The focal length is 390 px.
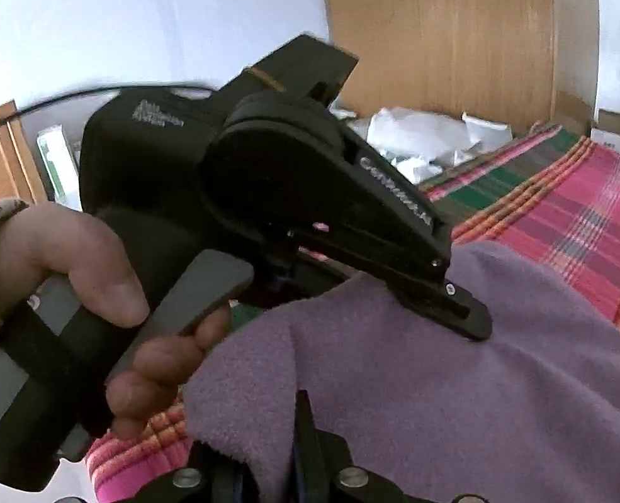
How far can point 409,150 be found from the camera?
70.0cm

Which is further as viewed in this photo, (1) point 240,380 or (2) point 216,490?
(1) point 240,380

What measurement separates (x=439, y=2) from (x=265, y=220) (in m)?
1.12

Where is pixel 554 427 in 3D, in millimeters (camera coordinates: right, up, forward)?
(104, -67, 123)

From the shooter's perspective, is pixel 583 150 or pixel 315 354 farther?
pixel 583 150

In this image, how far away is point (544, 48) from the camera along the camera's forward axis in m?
0.73

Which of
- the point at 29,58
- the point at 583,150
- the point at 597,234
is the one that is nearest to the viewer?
the point at 597,234

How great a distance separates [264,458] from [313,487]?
0.047 feet

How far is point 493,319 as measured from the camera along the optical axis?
0.17 m

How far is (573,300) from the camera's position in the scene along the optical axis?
16.3cm

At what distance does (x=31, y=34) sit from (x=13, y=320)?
1.09m

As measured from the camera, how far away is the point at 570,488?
102 millimetres

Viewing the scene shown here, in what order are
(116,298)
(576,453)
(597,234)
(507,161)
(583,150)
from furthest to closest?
(583,150), (507,161), (597,234), (576,453), (116,298)

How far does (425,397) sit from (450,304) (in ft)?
0.13

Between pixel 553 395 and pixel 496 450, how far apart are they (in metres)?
0.04

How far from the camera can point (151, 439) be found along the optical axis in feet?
0.51

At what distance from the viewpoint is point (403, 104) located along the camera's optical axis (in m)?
1.18

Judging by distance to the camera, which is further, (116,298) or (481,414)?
(481,414)

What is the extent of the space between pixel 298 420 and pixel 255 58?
1299mm

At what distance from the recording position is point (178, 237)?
10.7 centimetres

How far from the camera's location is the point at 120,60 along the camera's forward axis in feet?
3.00

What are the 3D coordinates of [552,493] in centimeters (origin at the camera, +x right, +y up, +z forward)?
(9.6, -8.6, 10.3)

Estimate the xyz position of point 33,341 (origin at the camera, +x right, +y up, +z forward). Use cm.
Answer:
(-7.5, -2.2, 8.3)
